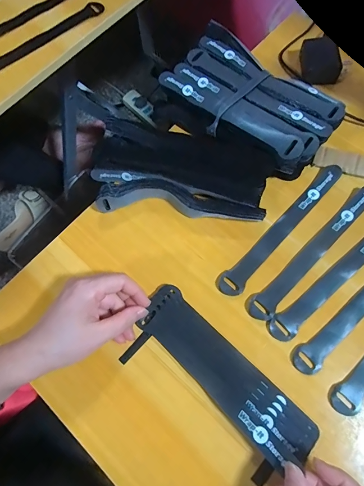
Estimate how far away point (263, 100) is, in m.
0.368
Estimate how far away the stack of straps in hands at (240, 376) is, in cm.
30.7
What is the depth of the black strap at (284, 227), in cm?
36.3
